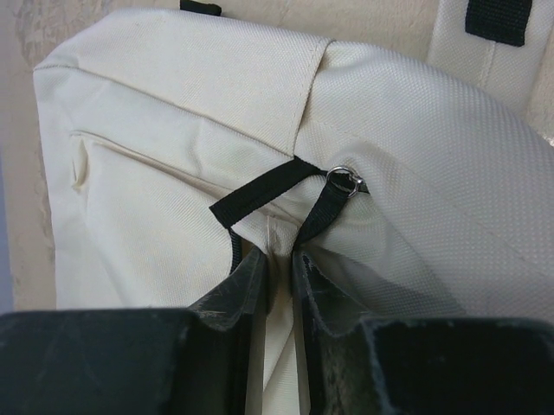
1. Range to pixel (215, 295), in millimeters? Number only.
90
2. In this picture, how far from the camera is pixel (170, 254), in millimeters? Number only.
185
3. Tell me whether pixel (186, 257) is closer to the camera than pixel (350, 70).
No
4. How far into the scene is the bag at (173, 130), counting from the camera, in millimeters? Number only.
188
